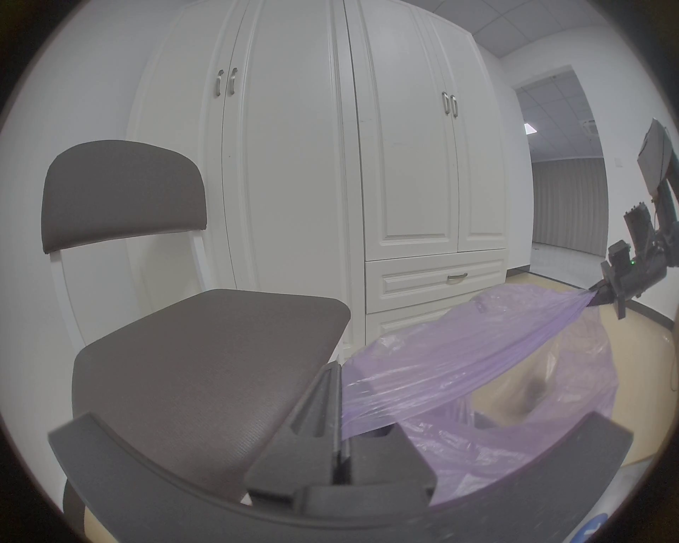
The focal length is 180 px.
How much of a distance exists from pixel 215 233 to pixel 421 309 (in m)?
0.748

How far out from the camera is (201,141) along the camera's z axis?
0.377m

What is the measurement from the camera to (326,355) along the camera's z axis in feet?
0.647

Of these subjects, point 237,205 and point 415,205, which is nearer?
point 237,205

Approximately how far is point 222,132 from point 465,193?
852mm

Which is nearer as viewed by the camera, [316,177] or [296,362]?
[296,362]

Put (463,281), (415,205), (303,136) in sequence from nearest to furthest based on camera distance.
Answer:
(303,136) < (415,205) < (463,281)

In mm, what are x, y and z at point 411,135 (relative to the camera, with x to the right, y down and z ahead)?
(241, -457, 498)

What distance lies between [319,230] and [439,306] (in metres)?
0.565

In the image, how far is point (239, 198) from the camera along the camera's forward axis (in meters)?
0.449

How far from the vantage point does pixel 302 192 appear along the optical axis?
48.2 centimetres

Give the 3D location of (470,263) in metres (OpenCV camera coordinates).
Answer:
(0.552, -0.039, 0.667)

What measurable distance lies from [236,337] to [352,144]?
55.7 cm

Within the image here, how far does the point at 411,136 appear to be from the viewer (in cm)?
49.9

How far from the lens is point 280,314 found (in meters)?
0.265

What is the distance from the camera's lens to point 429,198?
1.857 ft

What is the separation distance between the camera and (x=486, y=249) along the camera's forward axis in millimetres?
678

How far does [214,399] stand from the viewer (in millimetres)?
110

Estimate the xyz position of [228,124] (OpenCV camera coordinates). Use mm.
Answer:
(-314, -421, 384)

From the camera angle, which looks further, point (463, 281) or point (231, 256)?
point (463, 281)

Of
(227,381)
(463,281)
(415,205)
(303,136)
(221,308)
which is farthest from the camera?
(463,281)

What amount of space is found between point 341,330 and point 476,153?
867 millimetres

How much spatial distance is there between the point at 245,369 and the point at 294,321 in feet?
0.332
